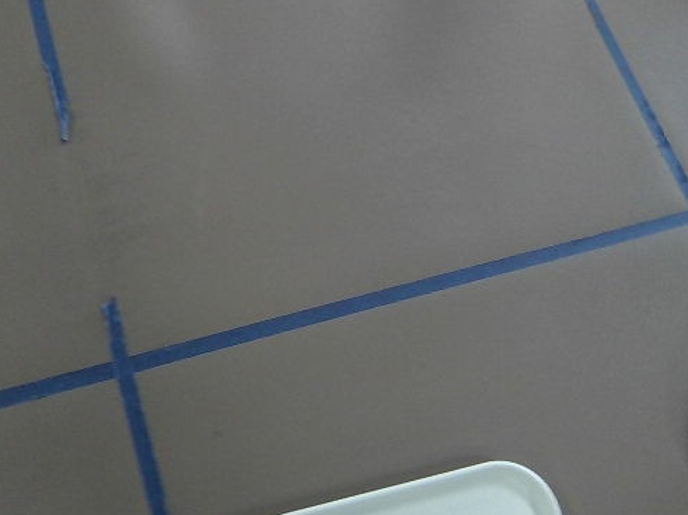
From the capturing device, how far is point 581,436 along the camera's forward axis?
40.1 cm

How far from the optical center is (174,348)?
1.247 feet

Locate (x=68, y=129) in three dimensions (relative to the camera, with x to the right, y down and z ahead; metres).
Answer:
(-0.173, -0.081, 0.415)

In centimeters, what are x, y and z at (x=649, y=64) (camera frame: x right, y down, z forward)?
(23.1, -14.6, 50.8)

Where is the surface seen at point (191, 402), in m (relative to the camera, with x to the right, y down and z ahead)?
(-0.087, 0.083, 0.371)

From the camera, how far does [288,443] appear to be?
0.37 m

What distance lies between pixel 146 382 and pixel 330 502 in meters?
0.12

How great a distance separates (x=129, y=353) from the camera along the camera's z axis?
37.5 centimetres

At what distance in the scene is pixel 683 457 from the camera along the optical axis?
40.6cm

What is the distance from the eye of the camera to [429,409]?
0.39 meters

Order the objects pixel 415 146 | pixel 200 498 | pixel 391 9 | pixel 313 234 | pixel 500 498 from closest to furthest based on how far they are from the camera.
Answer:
pixel 200 498 → pixel 500 498 → pixel 313 234 → pixel 415 146 → pixel 391 9

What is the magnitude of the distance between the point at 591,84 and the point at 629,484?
0.927 feet

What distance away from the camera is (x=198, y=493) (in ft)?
1.17

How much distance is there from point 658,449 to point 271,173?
0.30 m

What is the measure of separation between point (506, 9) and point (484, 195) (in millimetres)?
159

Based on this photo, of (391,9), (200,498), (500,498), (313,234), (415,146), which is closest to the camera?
(200,498)

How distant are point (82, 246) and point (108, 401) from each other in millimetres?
94

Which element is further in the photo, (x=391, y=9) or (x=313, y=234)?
(x=391, y=9)

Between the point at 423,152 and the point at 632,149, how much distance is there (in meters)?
0.15

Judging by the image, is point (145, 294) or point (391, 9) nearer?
point (145, 294)

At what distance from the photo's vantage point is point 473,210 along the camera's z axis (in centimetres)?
44.2

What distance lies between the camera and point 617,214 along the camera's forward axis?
1.506 feet

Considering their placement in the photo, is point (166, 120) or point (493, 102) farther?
point (493, 102)
